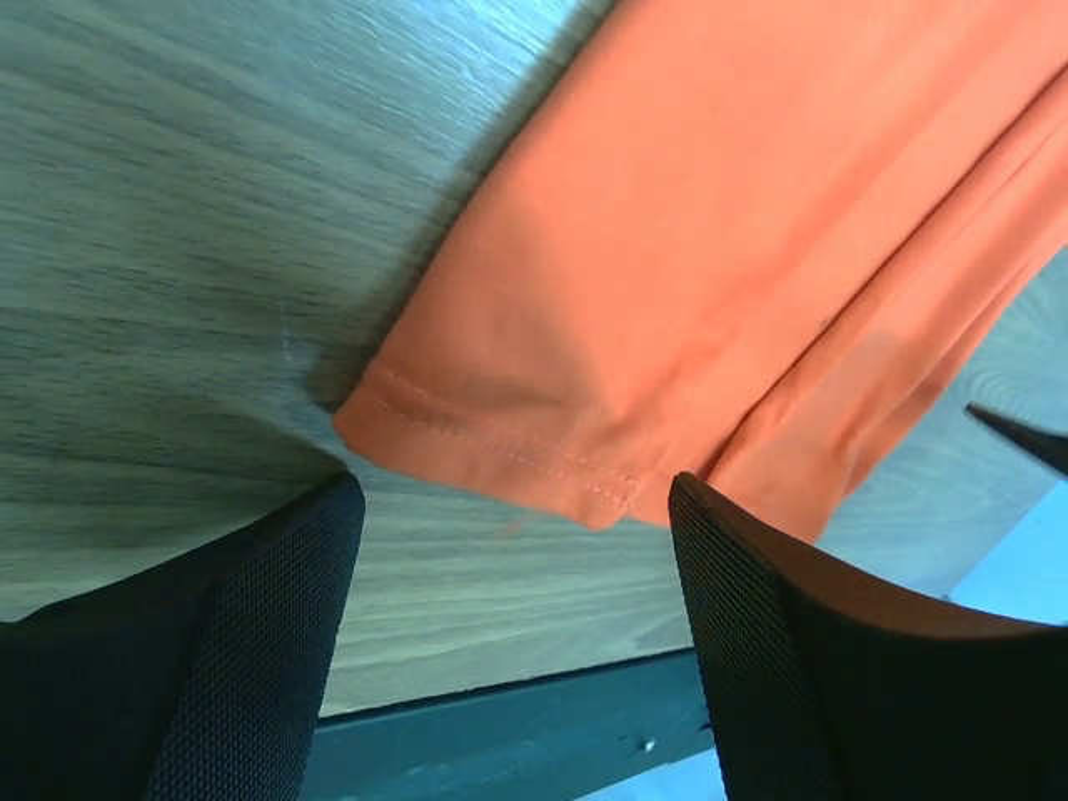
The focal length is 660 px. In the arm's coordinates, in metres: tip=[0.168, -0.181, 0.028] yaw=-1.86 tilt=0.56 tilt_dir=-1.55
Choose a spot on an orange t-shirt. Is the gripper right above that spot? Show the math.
Orange t-shirt: pixel (770, 209)
Spot straight below the gripper: (494, 469)
Error right in the picture ≈ 0.085 m
Error up in the picture ≈ 0.042 m
Picture right, in the arm's axes = (cos(yaw), sin(yaw)) = (cos(-1.86), sin(-1.86)) = (-0.285, -0.958)
Picture up, in the arm's axes = (-sin(yaw), cos(yaw)) = (0.958, -0.285)
Move = error right · picture right + error up · picture up = 0.085 · (-0.285, -0.958) + 0.042 · (0.958, -0.285) = (0.016, -0.093) m
Target = tip + move = (0.168, -0.181) + (0.016, -0.093) = (0.184, -0.274) m
Distance to move = √(0.016² + (-0.093)²) = 0.094 m
Lined up (within 0.02 m)? 0.094 ≥ 0.02, so no
